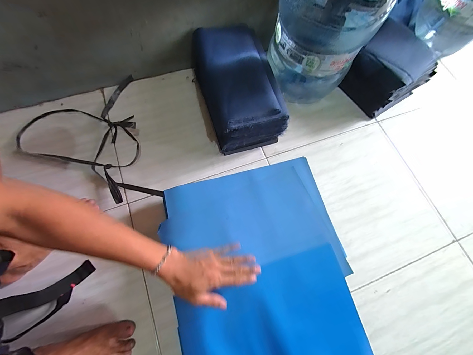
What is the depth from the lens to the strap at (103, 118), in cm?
56.6
